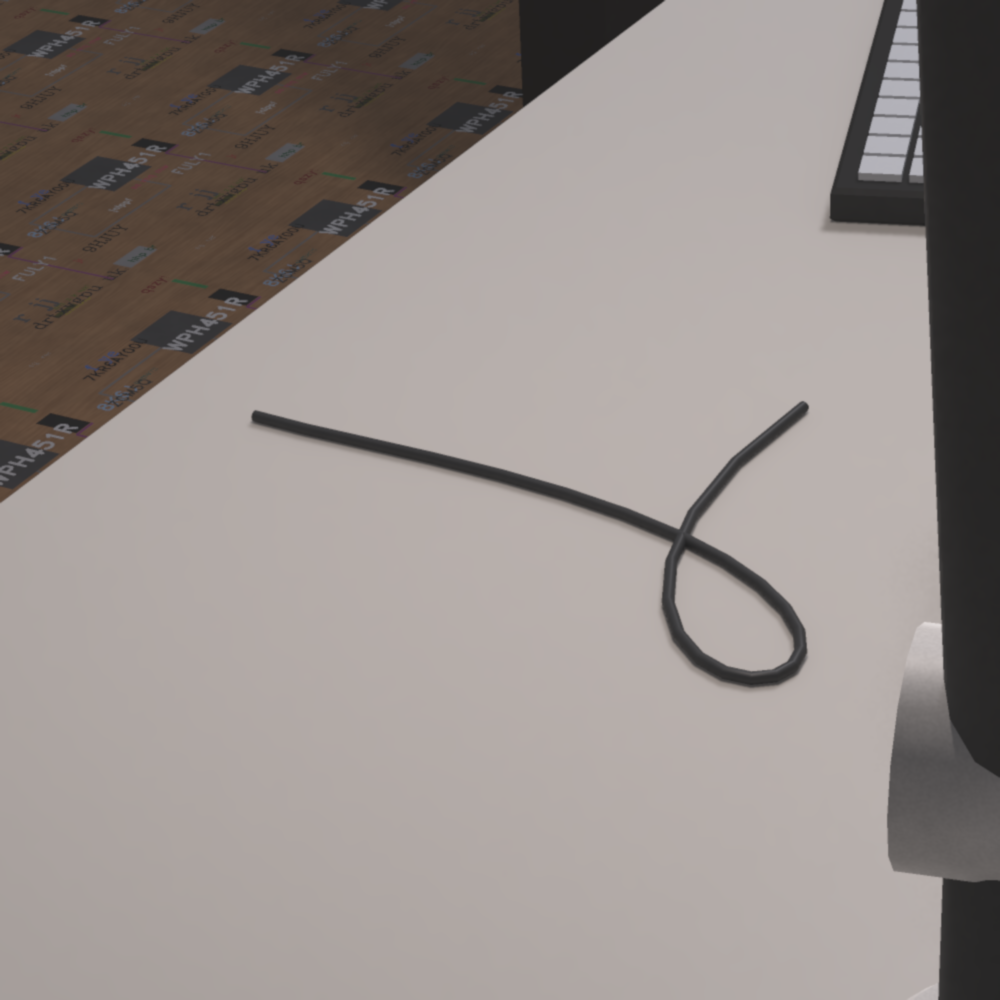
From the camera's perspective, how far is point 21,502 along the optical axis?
1015 millimetres

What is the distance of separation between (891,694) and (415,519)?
177 millimetres

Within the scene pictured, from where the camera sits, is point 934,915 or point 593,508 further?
point 593,508

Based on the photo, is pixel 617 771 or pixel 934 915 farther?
pixel 617 771

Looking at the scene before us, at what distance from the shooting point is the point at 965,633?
61.5cm

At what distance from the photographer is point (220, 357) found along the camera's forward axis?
1100 millimetres

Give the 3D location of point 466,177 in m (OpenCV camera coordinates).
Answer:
(-0.013, -0.126, 1.227)

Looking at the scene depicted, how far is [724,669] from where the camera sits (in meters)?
0.905

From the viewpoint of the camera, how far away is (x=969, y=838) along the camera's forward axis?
2.128 ft

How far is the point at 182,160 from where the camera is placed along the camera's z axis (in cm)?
365.9

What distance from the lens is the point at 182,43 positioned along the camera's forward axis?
3.986 meters

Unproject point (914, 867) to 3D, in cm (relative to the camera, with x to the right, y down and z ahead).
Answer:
(8.7, 7.8, 66.4)

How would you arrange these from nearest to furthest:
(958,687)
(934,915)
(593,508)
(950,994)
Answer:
(958,687), (950,994), (934,915), (593,508)

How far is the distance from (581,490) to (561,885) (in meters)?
0.211

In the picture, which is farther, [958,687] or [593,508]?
[593,508]

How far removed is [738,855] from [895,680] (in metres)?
0.096

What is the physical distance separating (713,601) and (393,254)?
0.275 m

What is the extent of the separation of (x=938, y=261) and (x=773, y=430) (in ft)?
1.586

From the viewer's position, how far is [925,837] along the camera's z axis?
0.652 metres

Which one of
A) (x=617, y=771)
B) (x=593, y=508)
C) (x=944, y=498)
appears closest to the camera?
(x=944, y=498)

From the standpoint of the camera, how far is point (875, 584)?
95.0 centimetres

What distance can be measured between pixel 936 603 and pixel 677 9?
19.88 inches

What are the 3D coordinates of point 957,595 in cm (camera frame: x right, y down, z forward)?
(8.9, 1.9, 61.0)
